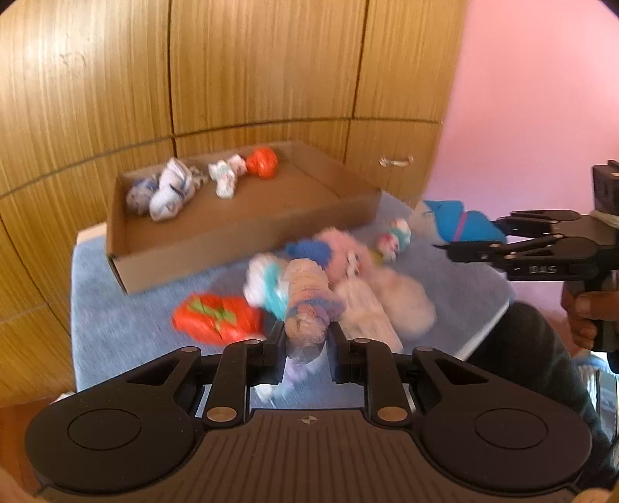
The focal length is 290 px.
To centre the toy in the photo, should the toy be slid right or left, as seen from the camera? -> right
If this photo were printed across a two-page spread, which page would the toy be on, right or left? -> left
